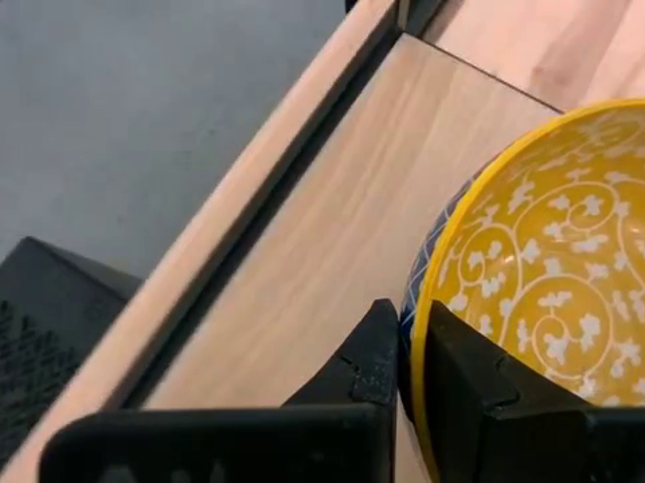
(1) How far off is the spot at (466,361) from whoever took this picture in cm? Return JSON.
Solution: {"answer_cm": 7.0}
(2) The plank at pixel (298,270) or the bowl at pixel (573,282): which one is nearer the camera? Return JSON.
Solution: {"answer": "bowl"}
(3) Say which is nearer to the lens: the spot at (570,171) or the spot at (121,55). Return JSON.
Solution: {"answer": "spot at (570,171)"}
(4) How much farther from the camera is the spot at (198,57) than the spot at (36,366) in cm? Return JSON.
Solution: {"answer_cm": 72.5}
